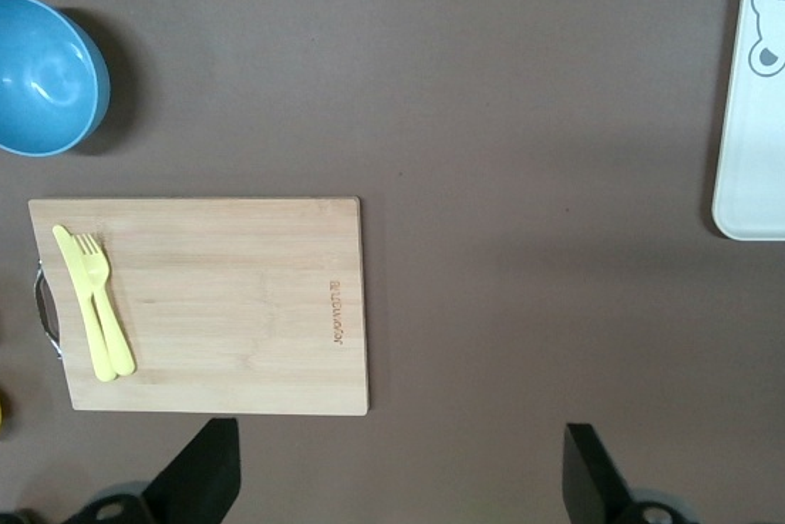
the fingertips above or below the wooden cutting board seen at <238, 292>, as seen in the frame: below
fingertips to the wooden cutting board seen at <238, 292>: 44.4 cm
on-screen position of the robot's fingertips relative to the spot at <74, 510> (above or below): above
